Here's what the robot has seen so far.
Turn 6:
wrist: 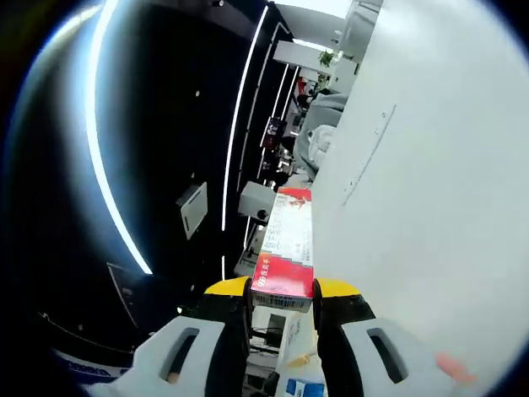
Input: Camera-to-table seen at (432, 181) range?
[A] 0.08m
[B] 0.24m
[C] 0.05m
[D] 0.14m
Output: D
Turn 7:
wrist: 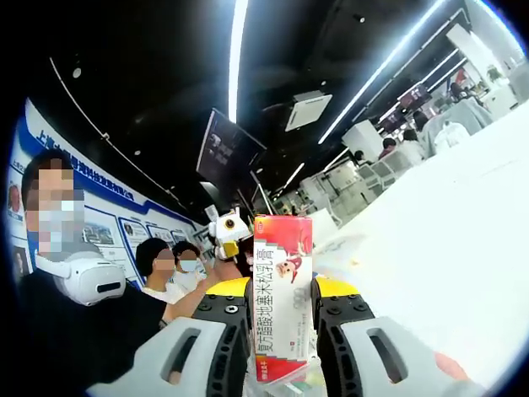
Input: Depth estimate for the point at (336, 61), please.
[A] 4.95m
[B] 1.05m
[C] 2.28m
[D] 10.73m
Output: C
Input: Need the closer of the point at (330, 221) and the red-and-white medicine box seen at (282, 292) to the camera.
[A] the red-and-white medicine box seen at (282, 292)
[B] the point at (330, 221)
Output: A
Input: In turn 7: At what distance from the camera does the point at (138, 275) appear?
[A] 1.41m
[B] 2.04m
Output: A
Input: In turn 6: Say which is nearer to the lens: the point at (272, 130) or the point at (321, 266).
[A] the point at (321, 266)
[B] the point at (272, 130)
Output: A
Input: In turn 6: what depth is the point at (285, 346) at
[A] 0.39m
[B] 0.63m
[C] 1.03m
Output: A
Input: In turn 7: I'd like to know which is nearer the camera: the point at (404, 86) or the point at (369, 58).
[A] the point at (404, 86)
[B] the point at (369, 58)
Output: B
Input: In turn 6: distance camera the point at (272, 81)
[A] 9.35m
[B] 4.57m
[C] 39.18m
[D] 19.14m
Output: B
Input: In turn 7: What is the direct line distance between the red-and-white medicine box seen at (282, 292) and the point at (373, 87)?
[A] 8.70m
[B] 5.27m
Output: B
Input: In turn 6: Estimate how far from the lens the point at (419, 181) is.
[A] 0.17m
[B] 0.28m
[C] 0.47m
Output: A
